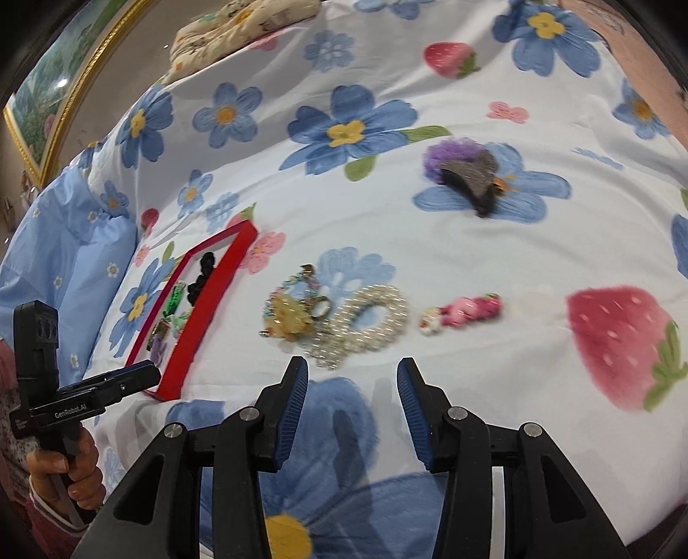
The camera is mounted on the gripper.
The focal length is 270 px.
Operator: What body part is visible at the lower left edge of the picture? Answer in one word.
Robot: Hand
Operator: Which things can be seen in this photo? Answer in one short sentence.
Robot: A red-edged tray of small items, beaded accessories, a pink accessory, a purple and dark accessory, floral fabric, a gold-framed picture, a hand and black grippers are in view.
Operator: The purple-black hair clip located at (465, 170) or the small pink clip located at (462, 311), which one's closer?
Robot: the small pink clip
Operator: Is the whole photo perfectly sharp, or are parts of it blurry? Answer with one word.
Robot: Blurry
